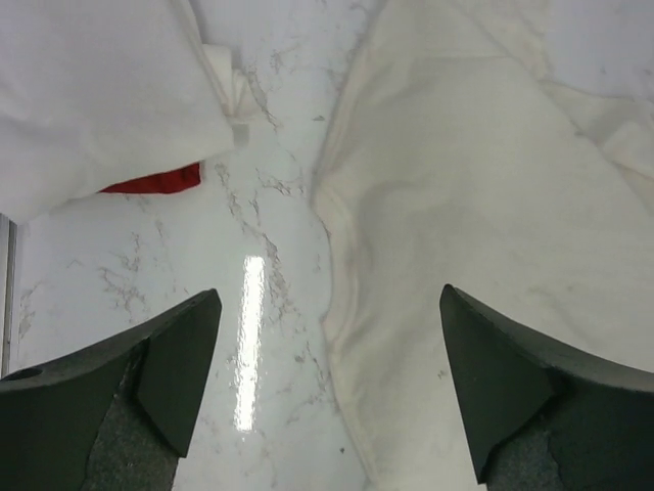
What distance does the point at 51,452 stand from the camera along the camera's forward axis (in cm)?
6.3

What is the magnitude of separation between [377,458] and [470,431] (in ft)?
1.174

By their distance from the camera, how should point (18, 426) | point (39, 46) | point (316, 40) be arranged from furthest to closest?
point (316, 40) → point (39, 46) → point (18, 426)

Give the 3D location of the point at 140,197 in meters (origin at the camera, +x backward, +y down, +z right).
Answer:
(-0.404, -0.050, -0.195)

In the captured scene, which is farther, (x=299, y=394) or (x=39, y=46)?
(x=299, y=394)

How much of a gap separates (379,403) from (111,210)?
0.342 meters

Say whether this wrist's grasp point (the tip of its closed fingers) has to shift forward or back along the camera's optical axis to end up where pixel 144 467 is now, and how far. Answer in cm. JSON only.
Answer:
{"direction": "back", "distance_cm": 5.9}

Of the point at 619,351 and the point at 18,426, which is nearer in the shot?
the point at 18,426

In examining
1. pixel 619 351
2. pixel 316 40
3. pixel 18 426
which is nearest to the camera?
pixel 18 426

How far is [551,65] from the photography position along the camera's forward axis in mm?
413

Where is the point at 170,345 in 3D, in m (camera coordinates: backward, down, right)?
(-0.104, 0.026, -0.042)

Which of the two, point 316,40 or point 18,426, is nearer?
point 18,426

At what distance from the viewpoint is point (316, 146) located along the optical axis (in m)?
0.408

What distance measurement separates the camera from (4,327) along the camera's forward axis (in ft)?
1.339

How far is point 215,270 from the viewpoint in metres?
0.411

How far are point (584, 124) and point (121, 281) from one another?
50.9 centimetres

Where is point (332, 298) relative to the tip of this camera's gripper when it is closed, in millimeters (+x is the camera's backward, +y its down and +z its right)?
(-269, 34, 1)

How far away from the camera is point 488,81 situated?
1.349ft

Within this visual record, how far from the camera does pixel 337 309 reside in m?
0.419

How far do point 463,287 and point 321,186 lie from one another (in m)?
0.183

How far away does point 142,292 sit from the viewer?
0.410 meters

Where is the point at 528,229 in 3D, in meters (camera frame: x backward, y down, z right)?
(-0.422, -0.019, 0.207)

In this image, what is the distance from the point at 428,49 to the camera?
0.407 metres

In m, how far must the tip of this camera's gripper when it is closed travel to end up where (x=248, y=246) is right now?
0.276

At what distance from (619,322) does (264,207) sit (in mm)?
403

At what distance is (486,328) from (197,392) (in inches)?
3.50

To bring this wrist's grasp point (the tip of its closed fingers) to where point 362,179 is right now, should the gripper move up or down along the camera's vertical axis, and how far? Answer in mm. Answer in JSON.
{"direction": "up", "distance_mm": 88}
